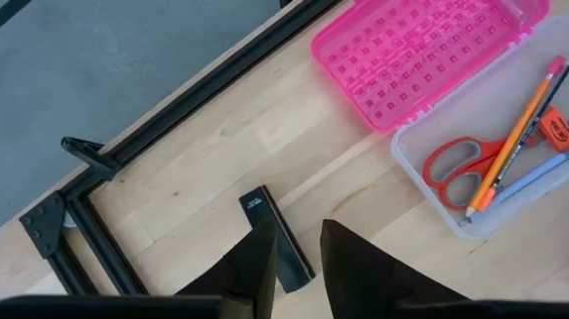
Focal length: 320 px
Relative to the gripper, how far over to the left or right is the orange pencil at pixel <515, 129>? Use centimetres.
Approximately 25.4 cm to the right.

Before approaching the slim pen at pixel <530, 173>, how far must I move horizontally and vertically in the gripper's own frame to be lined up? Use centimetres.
Move the gripper 27.3 cm to the right and 5.5 cm down.

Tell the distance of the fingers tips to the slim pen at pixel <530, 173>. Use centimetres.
Distance is 36.3 cm.

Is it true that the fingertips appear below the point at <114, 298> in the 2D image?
No.

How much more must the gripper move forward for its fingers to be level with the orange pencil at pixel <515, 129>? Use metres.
Around 0.246 m forward.

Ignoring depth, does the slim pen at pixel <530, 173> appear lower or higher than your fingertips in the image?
In the image, the slim pen at pixel <530, 173> appears higher than the fingertips.

